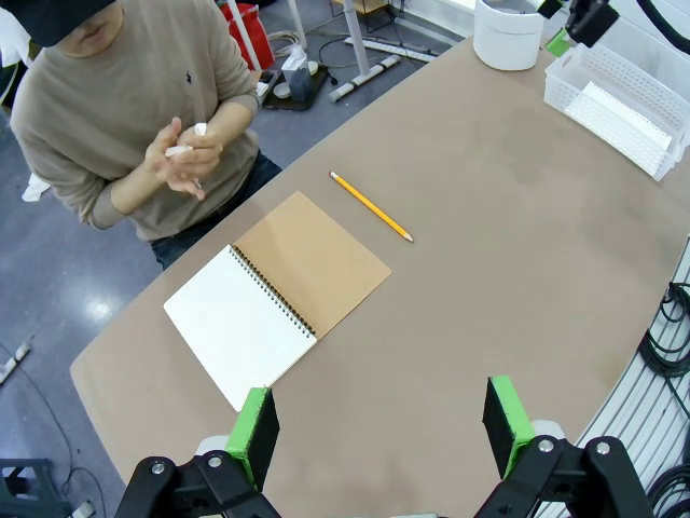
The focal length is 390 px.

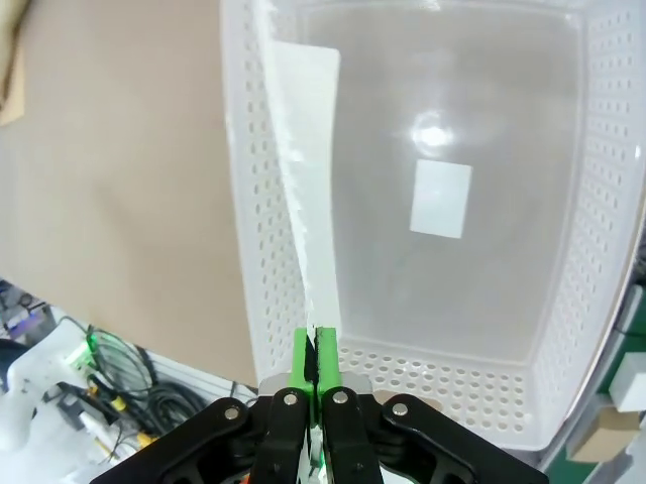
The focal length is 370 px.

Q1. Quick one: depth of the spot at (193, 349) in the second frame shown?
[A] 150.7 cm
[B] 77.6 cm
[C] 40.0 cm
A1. C

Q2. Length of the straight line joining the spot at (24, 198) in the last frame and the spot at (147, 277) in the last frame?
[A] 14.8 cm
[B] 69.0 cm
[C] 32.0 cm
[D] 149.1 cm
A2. C

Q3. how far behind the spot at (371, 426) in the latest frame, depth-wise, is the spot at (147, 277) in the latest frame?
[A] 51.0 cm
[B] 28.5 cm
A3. B

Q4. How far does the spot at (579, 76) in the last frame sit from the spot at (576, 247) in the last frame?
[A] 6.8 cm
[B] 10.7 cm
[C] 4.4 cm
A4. B

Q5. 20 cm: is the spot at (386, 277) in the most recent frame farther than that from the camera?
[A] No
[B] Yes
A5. B

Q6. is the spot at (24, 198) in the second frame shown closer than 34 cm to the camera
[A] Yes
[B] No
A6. B

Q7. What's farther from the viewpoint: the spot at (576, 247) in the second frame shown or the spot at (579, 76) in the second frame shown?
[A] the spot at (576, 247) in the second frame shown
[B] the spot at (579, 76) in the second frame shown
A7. A

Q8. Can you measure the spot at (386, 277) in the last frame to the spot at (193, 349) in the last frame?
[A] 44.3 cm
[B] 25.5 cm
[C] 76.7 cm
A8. B

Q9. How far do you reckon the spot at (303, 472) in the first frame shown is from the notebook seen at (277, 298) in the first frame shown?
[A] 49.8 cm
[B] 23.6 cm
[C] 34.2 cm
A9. B

